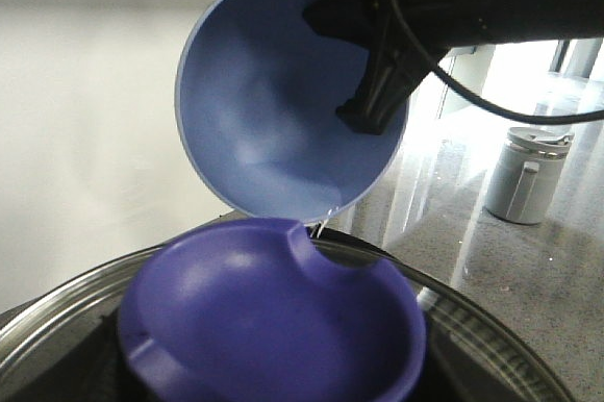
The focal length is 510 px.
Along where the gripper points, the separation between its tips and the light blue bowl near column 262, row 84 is 0.251 m.
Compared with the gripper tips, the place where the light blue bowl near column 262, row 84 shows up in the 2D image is higher.
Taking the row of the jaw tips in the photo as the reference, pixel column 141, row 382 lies below it.
